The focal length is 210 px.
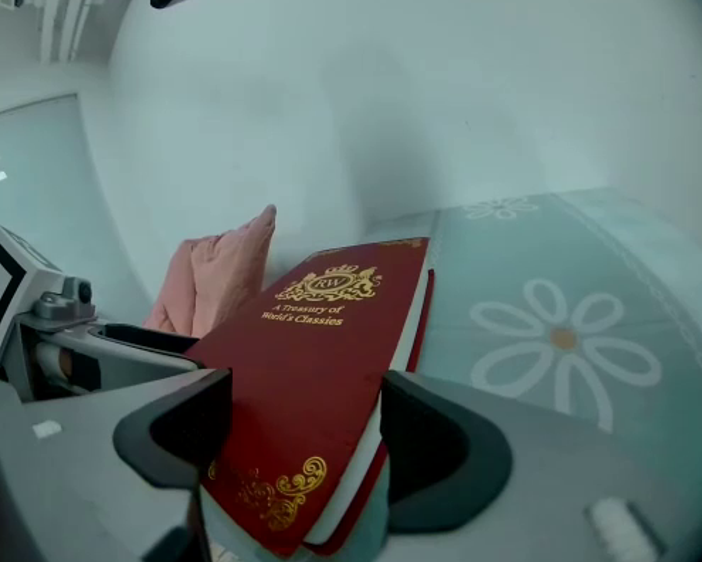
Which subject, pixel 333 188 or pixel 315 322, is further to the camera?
pixel 333 188

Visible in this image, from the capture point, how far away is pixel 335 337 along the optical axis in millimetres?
120

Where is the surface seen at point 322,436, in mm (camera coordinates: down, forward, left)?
(63, 76, 9)

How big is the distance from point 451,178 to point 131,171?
1.93 meters

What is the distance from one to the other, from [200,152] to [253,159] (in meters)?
0.34

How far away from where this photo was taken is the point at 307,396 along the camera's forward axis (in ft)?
0.31

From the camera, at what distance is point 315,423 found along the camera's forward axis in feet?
0.27

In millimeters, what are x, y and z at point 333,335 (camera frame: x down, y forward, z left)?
(31, 121, 9)

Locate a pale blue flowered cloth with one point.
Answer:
(569, 338)

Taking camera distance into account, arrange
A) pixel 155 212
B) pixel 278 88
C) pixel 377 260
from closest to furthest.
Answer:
1. pixel 377 260
2. pixel 278 88
3. pixel 155 212

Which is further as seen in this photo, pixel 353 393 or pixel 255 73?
pixel 255 73

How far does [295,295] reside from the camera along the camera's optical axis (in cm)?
15.6

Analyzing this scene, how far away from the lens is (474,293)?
267 millimetres

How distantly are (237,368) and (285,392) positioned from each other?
3.6cm

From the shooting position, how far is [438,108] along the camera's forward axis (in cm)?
39.4

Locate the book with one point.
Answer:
(319, 366)

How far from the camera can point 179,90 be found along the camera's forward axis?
547 mm

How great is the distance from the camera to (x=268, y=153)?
59.5 cm

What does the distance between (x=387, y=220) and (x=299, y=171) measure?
12.09 inches
